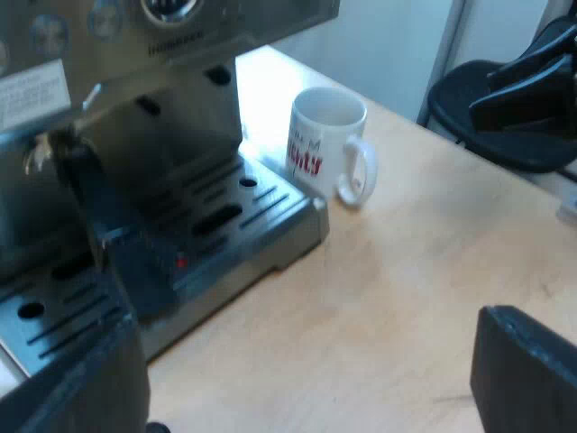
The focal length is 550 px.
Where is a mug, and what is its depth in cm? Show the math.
Pixel: (327, 144)
Edge pixels: (327, 197), (341, 89)
Span in pixels = √((341 − 327)² + (197 − 89)²) = 109 px
True span ≈ 12.0 cm
Depth = focal length × true span / span in pixels = 550 × 12.0 / 109 = 60.6 cm
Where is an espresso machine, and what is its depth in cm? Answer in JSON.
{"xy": [137, 216], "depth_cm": 28.3}
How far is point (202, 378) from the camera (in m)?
0.439
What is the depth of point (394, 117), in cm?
75.2
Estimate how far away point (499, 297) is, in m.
0.534
